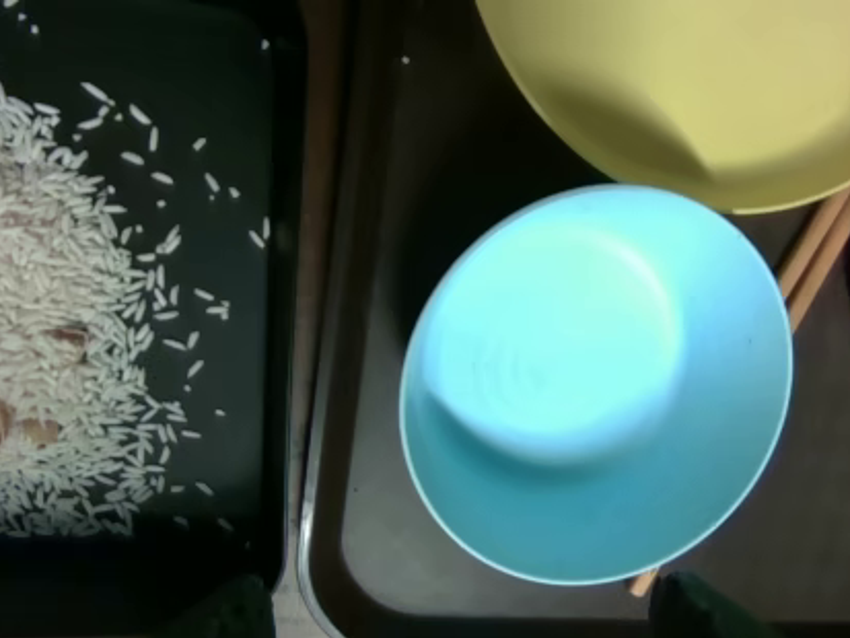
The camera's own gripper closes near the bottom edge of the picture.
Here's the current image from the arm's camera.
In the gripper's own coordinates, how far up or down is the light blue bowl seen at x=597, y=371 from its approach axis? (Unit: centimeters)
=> 3.3 down
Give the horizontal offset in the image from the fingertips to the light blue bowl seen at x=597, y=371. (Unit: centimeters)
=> 5.0 right
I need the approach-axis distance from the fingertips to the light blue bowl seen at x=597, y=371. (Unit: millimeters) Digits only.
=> 144
